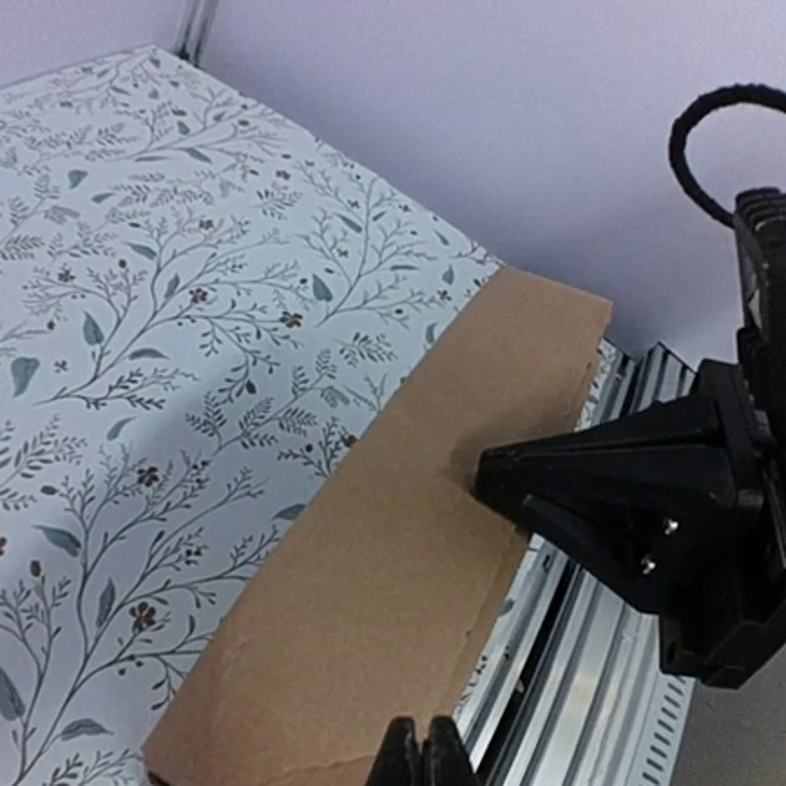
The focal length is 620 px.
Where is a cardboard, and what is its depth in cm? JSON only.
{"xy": [359, 629], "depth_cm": 15.7}
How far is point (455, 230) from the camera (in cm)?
65.0
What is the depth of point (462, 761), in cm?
7.8
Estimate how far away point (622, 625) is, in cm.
43.4
